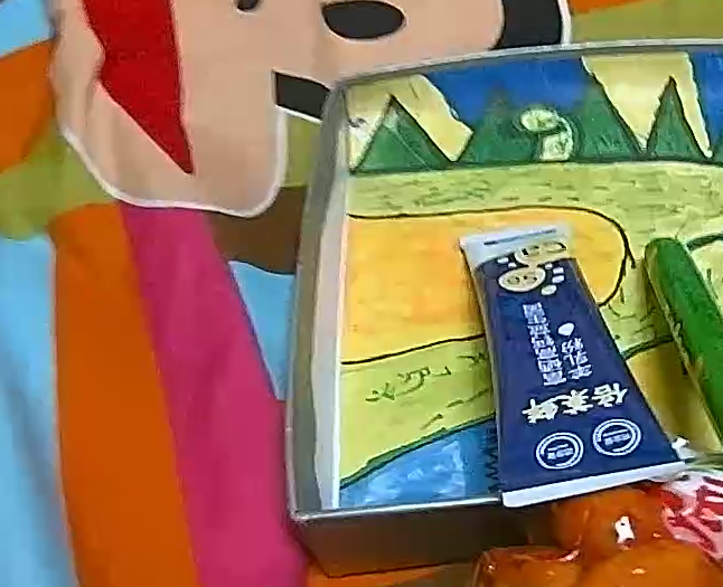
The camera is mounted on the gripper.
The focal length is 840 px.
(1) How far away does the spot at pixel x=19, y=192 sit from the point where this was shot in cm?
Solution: 35.7 cm
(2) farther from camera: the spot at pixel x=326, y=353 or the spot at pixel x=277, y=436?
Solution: the spot at pixel x=326, y=353
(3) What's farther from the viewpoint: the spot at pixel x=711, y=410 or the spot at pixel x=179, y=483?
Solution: the spot at pixel x=179, y=483
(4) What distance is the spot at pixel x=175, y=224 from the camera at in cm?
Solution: 31.6 cm
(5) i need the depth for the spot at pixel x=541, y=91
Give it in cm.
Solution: 38.8 cm
